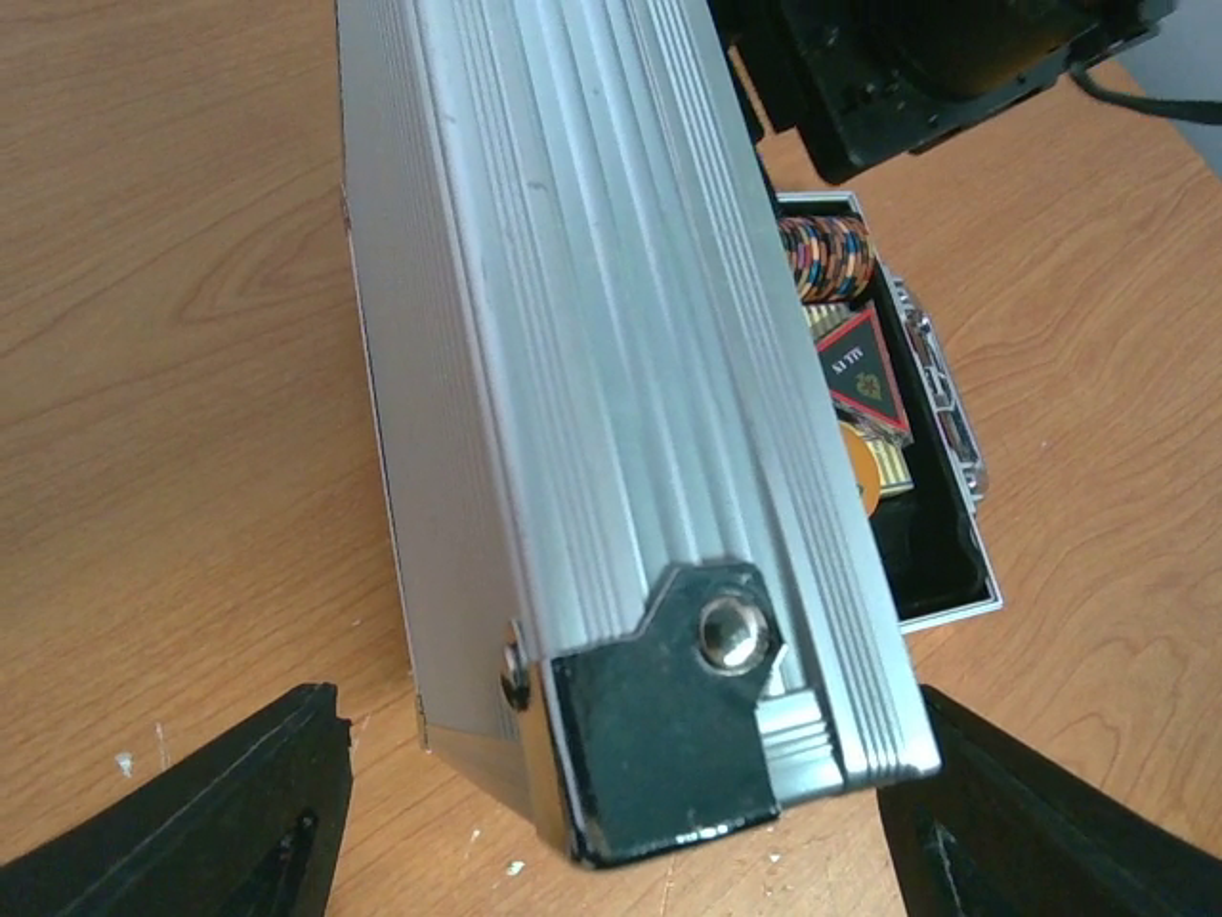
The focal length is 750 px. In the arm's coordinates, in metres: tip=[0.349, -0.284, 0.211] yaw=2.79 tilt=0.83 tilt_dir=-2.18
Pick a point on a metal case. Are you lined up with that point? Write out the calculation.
Metal case: pixel (659, 654)
Where the gripper would land if lowered straight down: (615, 734)
Error right in the picture ≈ -0.008 m (measured in the arm's xy plane; from this camera angle, the point appears right of the landing spot)
Error up in the picture ≈ 0.005 m
Picture right, in the arm's axes = (cos(yaw), sin(yaw)) = (cos(2.79), sin(2.79)) = (-0.939, 0.344)
Picture up, in the arm's axes = (-sin(yaw), cos(yaw)) = (-0.344, -0.939)
Move = error right · picture right + error up · picture up = -0.008 · (-0.939, 0.344) + 0.005 · (-0.344, -0.939) = (0.006, -0.007) m
Goal = tip + move = (0.349, -0.284) + (0.006, -0.007) = (0.355, -0.291) m
Length of the move = √(0.006² + (-0.007)²) = 0.009 m
Lined up (within 0.02 m)? 0.009 < 0.02, so yes
